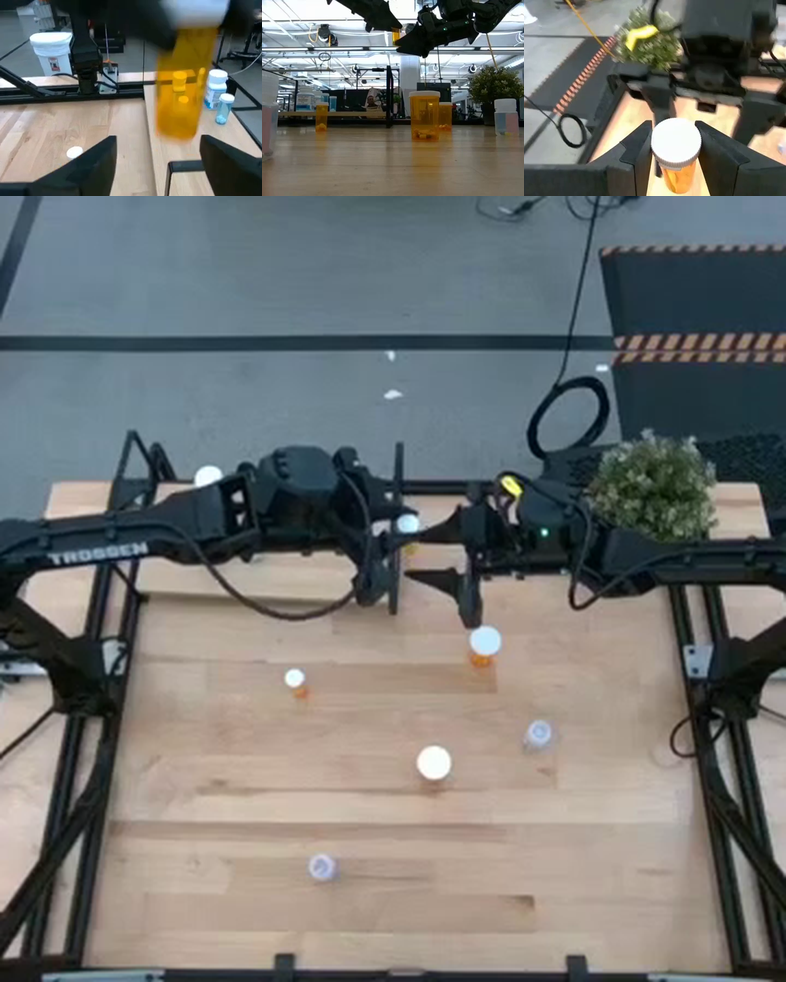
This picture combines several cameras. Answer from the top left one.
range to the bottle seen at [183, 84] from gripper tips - 4.0 centimetres.
